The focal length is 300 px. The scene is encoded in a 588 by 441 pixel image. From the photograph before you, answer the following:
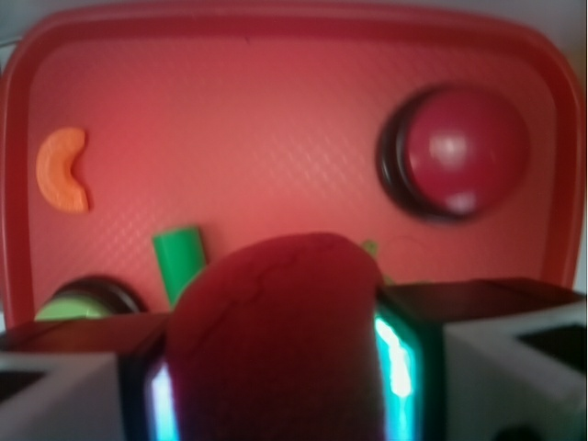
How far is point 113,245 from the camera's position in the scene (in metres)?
0.22

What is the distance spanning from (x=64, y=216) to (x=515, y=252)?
333 mm

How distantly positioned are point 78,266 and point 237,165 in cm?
14.4

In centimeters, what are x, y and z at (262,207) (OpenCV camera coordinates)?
(-1.2, -1.2, 21.3)

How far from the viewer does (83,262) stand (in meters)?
0.22

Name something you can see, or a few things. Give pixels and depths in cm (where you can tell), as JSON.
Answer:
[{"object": "crescent", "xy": [62, 171], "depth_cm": 21.2}, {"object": "red button", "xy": [459, 152]}, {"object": "fruit", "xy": [275, 341]}]

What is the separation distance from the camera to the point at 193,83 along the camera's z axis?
21.0 centimetres

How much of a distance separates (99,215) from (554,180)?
1.091 feet

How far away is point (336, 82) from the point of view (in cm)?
20.4

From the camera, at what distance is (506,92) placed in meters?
0.20

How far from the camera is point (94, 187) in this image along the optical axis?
0.22 metres

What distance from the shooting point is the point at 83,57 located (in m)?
0.21

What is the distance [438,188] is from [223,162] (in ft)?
0.46

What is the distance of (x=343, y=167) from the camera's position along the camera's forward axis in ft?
0.68

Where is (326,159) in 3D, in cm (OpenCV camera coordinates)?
(3.3, -4.5, 20.8)
